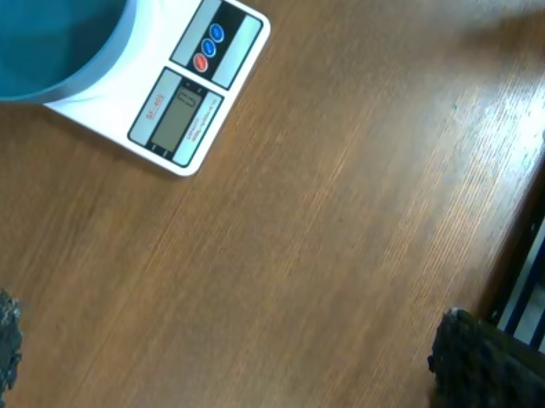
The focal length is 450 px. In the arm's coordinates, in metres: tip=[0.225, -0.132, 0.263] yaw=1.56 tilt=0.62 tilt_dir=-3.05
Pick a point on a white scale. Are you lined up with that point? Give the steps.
White scale: at (155, 106)
Going straight down, the gripper lands at: (256, 266)
Offset right in the picture ≈ -0.082 m
Offset up in the picture ≈ 0.127 m
Picture right, in the arm's axes = (cos(yaw), sin(yaw)) = (cos(1.56), sin(1.56)) = (0.011, 1.000)
Picture up, in the arm's axes = (-sin(yaw), cos(yaw)) = (-1.000, 0.011)
Move = offset right × picture right + offset up × picture up = -0.082 × (0.011, 1.000) + 0.127 × (-1.000, 0.011) = (-0.128, -0.081) m
Goal = tip + move = (0.225, -0.132) + (-0.128, -0.081) = (0.097, -0.213) m
Length of the move = √((-0.128)² + (-0.081)²) = 0.151 m
Lined up (within 0.02 m)? 0.151 ≥ 0.02, so no
